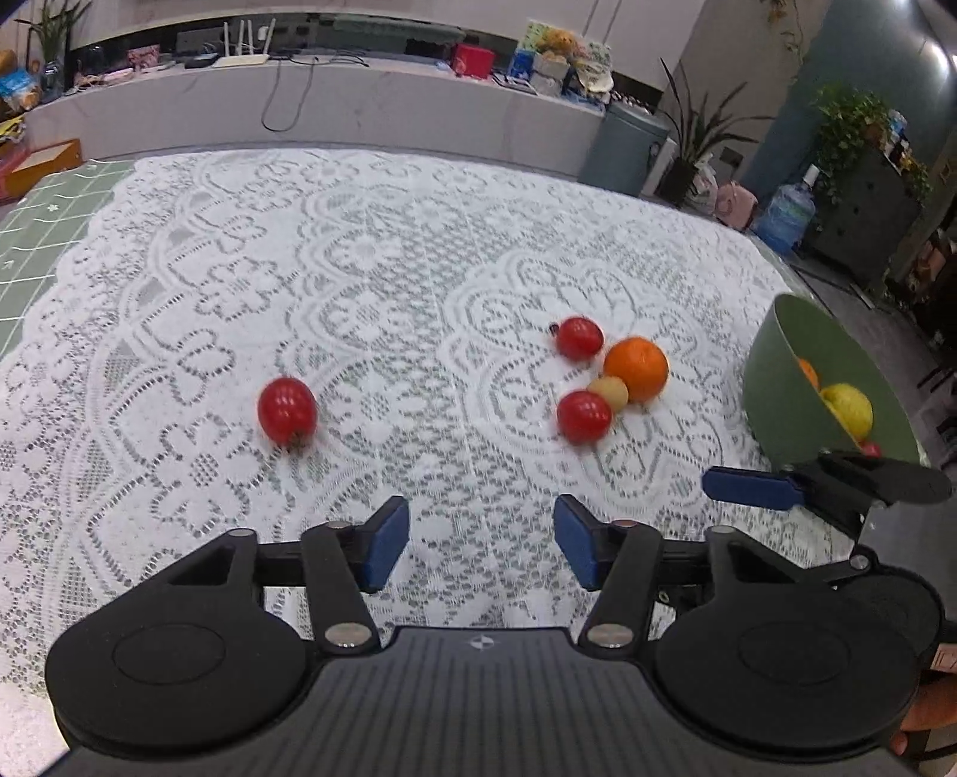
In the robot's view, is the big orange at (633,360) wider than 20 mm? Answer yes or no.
Yes
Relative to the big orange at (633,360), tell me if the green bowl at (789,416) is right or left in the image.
Right
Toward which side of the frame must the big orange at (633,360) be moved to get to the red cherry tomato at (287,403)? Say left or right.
Left
